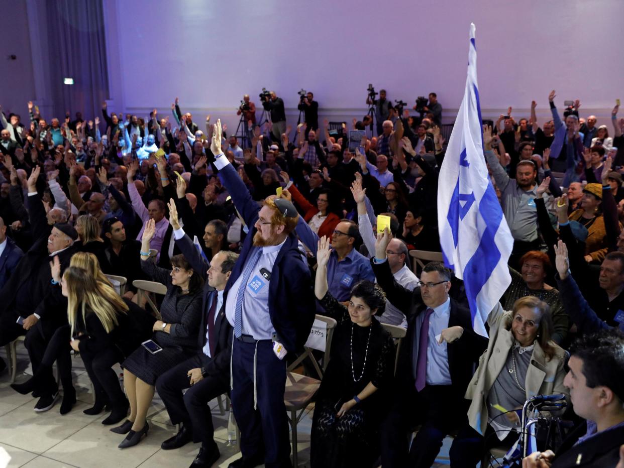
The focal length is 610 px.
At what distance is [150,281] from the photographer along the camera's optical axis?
4.38 metres

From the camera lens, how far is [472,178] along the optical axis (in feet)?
9.57

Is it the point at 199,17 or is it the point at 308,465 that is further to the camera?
the point at 199,17

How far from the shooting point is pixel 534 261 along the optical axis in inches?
145

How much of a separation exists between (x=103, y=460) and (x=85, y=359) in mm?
753

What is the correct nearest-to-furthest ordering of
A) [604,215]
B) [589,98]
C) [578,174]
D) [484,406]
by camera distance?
[484,406], [604,215], [578,174], [589,98]

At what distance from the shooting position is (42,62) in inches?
717

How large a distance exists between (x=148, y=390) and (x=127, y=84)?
1532cm

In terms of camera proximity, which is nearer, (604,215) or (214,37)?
(604,215)

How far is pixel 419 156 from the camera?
5.93 meters

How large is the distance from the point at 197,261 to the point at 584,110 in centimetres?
944

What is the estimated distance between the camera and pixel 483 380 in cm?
302

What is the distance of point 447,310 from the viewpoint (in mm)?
3291

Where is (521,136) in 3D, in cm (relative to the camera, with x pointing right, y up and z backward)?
(331, 153, -962)

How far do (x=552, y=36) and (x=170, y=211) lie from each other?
32.0 ft

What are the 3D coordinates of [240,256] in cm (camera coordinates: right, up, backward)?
(-38, -12, -329)

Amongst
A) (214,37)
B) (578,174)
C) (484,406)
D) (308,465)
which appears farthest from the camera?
(214,37)

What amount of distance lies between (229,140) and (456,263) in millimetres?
9041

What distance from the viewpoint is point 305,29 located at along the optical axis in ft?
46.9

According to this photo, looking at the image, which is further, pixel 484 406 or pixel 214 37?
pixel 214 37

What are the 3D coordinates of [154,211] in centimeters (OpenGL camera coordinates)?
(-140, 20, -543)

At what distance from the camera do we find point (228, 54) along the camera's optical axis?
51.1 ft

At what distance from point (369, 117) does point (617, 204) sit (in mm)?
7058
